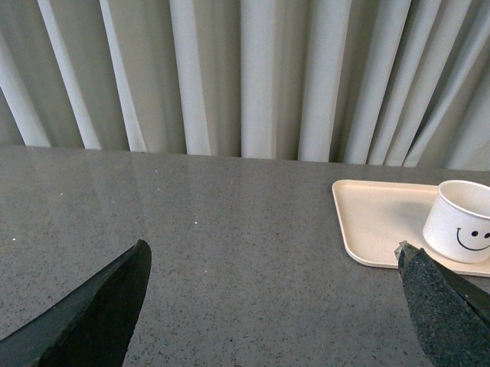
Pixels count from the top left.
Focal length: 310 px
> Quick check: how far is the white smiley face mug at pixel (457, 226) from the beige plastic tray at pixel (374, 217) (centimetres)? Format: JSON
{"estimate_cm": 13.4}
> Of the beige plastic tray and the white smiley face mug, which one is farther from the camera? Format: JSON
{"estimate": "beige plastic tray"}
